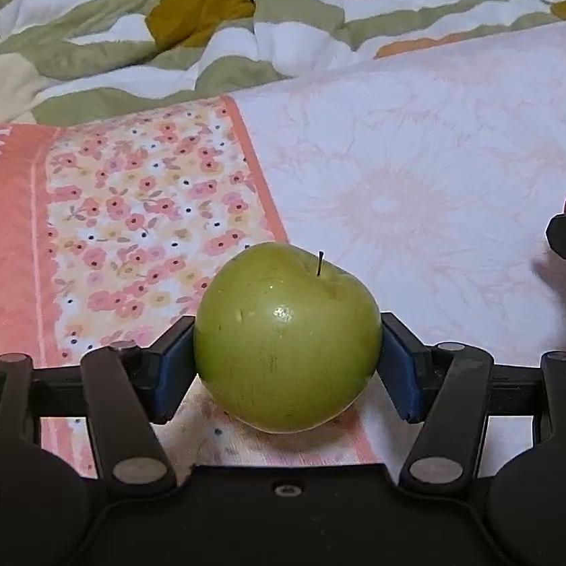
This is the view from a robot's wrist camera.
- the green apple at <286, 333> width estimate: 5.0 cm
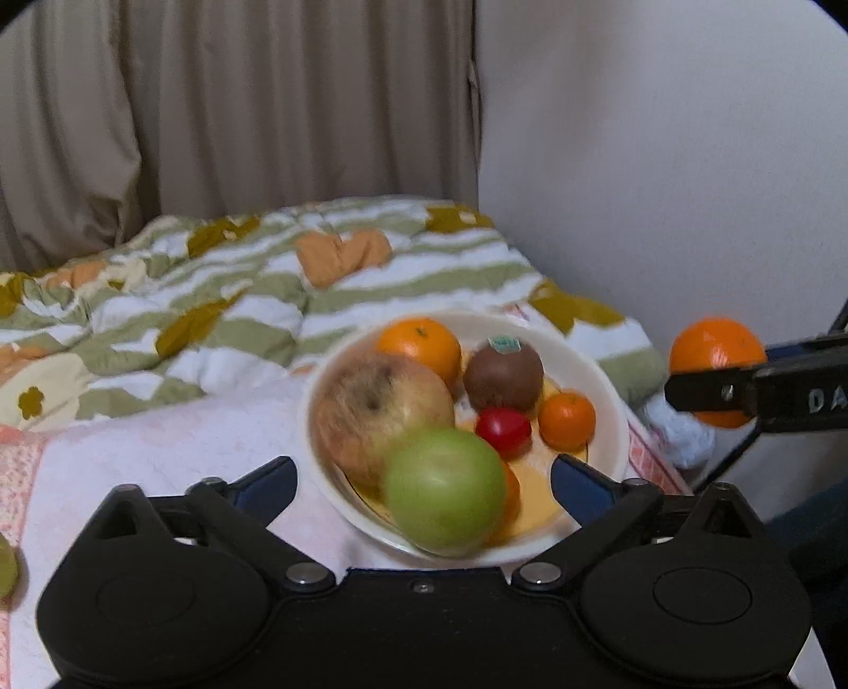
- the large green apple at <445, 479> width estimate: 5.0 cm
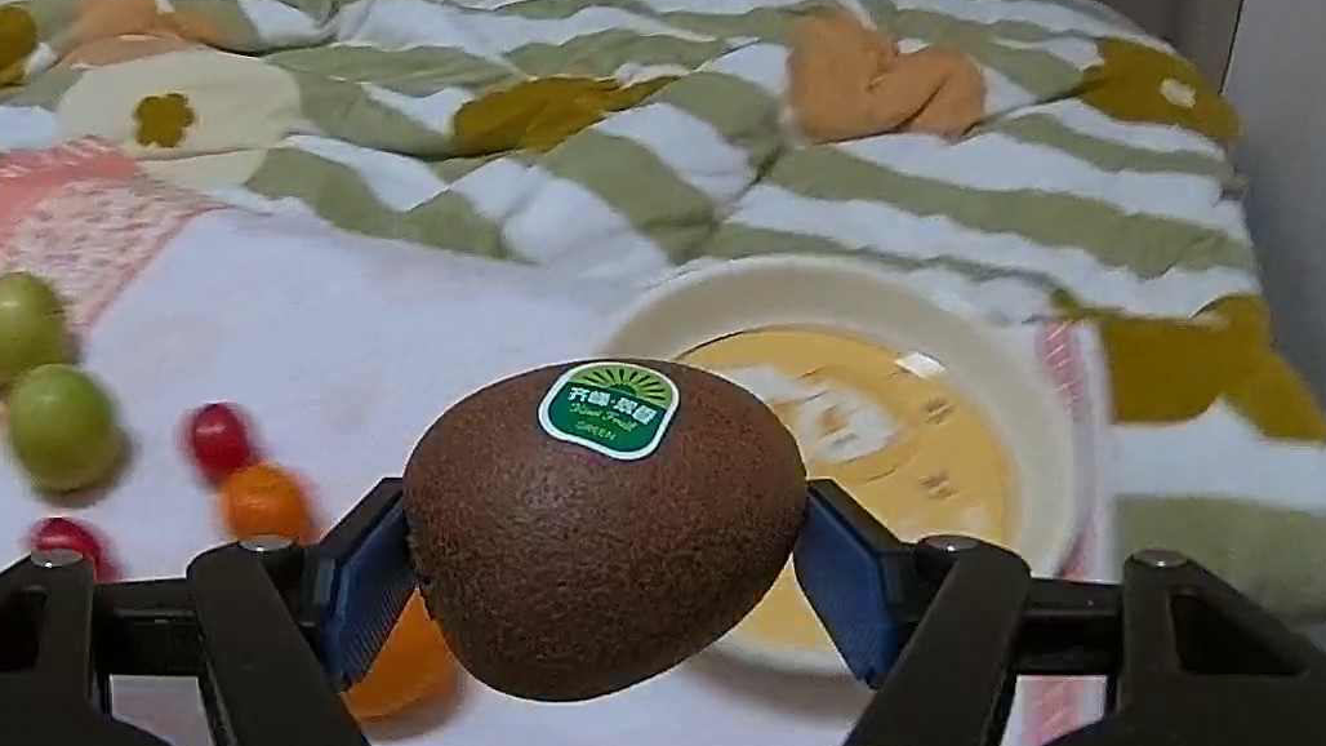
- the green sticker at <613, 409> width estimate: 1.6 cm
